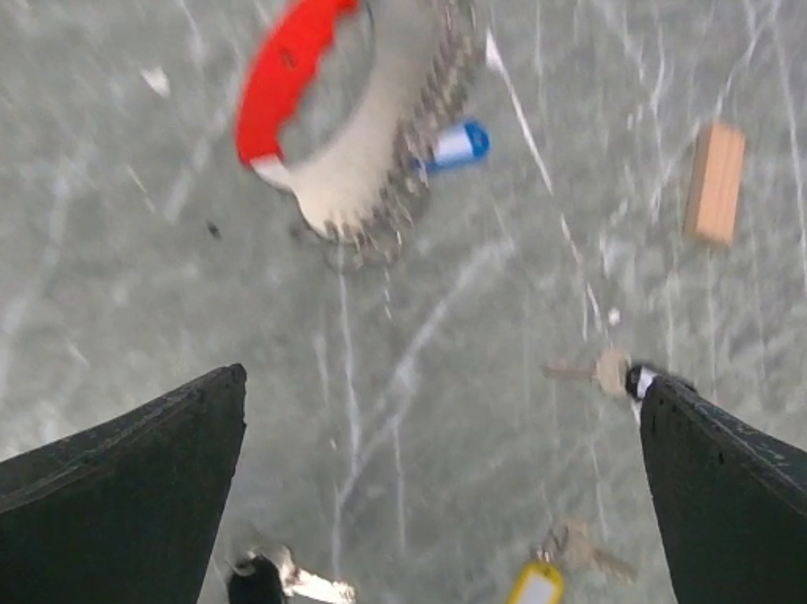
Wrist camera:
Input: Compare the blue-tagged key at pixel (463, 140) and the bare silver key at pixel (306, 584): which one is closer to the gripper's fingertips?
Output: The bare silver key.
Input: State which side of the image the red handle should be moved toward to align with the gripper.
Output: Right.
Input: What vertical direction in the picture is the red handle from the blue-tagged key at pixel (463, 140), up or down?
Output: Up.
